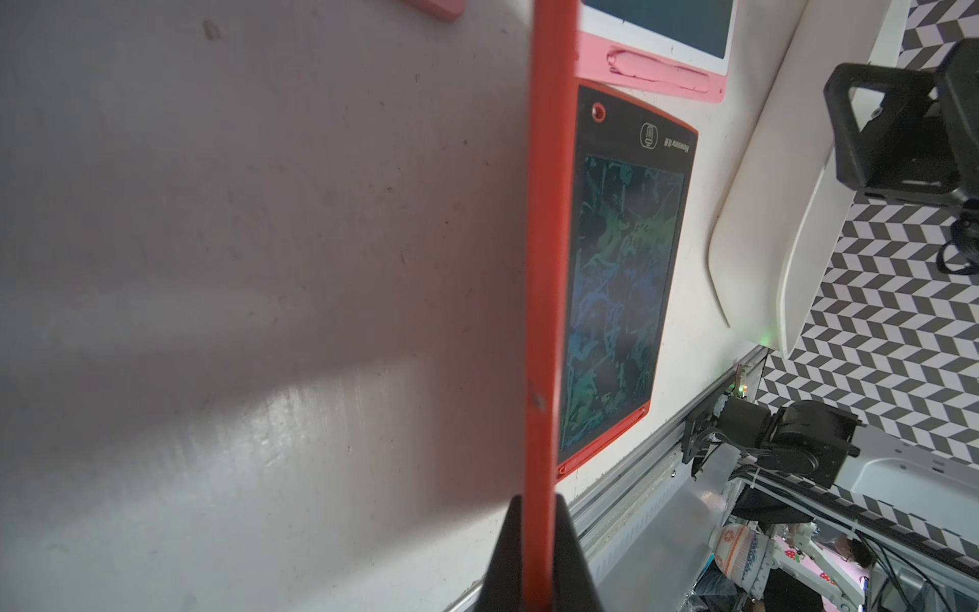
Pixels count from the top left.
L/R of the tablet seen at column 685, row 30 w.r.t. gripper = right
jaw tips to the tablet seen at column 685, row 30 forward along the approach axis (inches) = 6.8
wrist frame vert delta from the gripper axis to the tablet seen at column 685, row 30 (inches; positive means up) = +5.4
